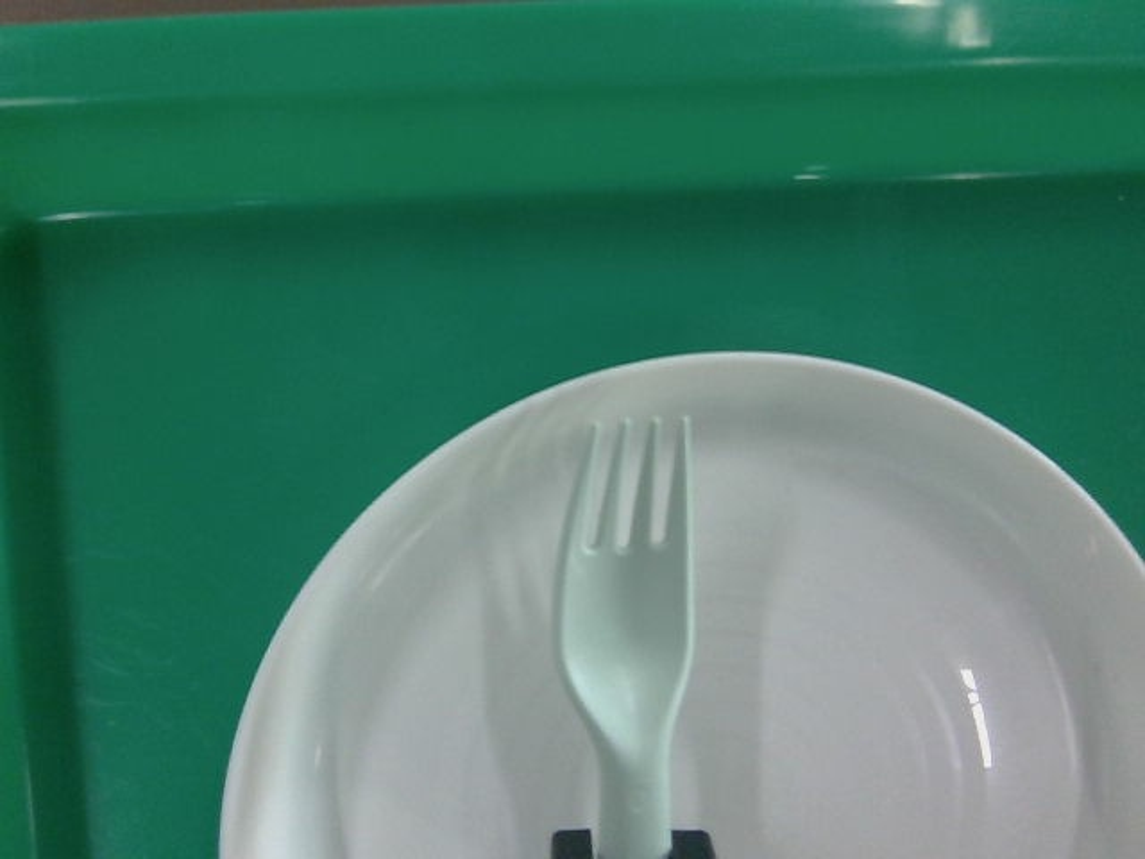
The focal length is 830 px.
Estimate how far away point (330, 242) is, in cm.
16.5
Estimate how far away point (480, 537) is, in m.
0.161
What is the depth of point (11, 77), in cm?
13.3
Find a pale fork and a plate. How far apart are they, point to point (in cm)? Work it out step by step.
Pale fork: at (625, 611), depth ≈ 15.8 cm
Plate: at (859, 611), depth ≈ 16.9 cm
Gap across the image ≈ 4.8 cm
Depth gap = 16.9 - 15.8 = 1.1 cm
Total distance = √(gap across the image² + depth gap²) = √(4.8² + 1.1²) = 4.9 cm
